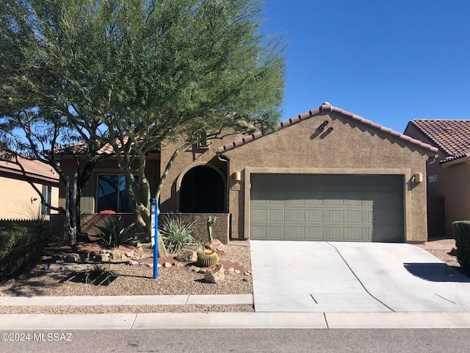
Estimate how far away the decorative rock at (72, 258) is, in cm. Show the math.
Edge pixels: (65, 258), (79, 257)
Physical size ≈ 38.2 cm
Size in pixels = √((79 - 65)² + (258 - 257)²) = 14 px
Focal length ≈ 410 px
Distance from the camera = focal length · physical size / size in pixels = 410 · 38.2 / 14 = 1118.7 cm
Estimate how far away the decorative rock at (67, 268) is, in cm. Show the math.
Edge pixels: (58, 270), (74, 269)
Physical size ≈ 38.9 cm
Size in pixels = √((74 - 58)² + (270 - 269)²) = 16 px
Distance from the camera = focal length · physical size / size in pixels = 410 · 38.9 / 16 = 996.8 cm
